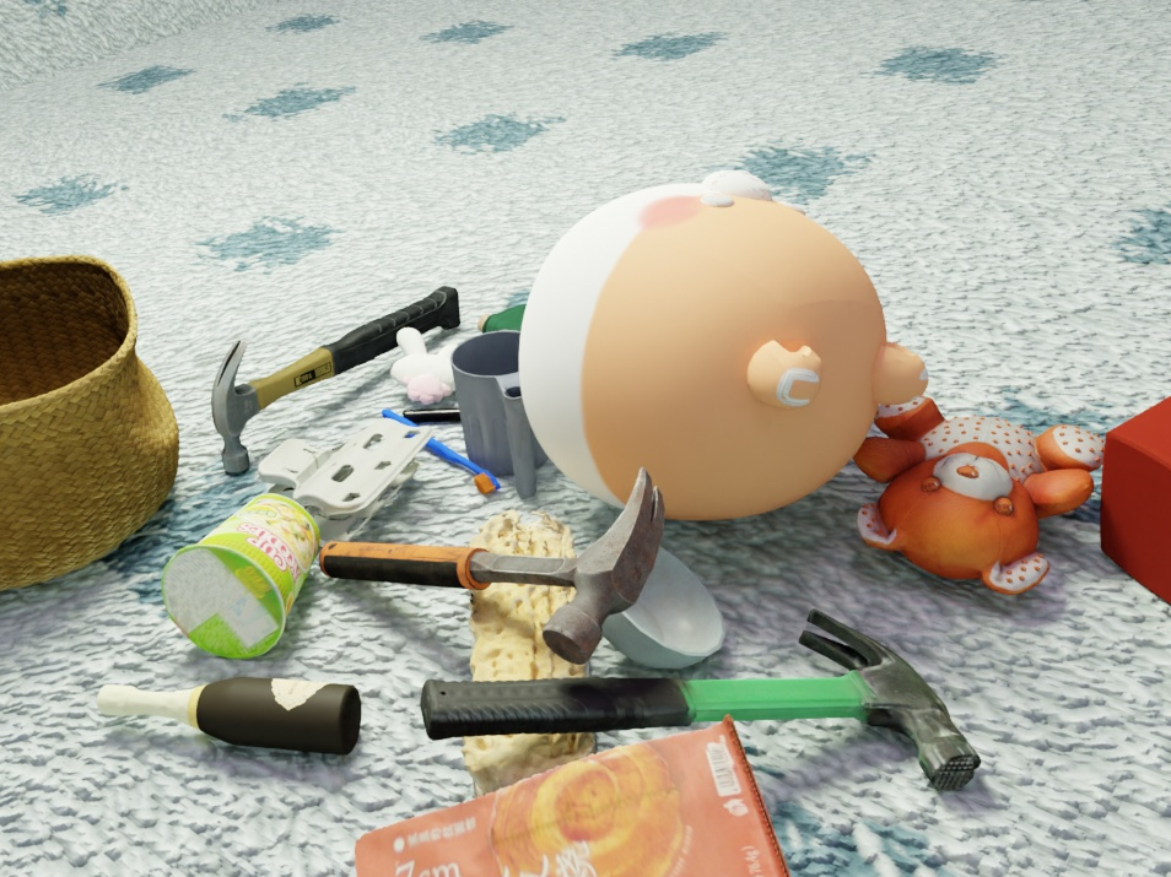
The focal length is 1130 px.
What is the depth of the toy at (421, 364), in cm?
112.5
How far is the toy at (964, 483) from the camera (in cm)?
82.3
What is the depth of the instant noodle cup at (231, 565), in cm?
85.9
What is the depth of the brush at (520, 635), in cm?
76.0
